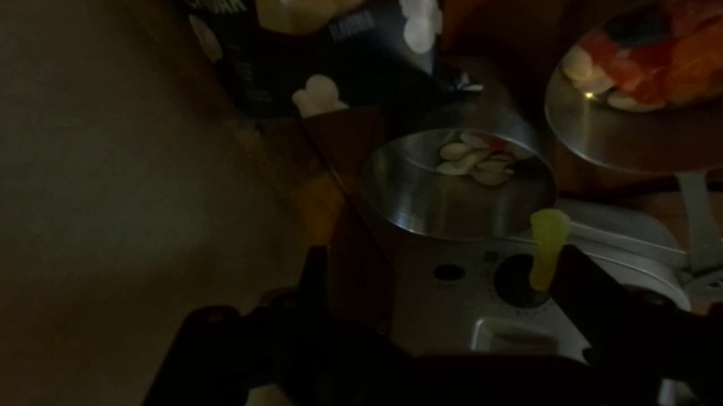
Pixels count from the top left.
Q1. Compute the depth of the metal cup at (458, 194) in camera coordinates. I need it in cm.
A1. Estimated at 22.6 cm.

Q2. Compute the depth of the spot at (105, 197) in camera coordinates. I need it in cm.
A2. Estimated at 15.1 cm.

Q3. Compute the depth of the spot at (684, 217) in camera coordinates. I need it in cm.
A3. Estimated at 20.5 cm.

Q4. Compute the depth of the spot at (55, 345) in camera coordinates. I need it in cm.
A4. Estimated at 14.0 cm.

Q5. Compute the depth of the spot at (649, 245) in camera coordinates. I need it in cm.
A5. Estimated at 18.2 cm.

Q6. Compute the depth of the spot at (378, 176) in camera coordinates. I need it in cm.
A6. Estimated at 21.1 cm.

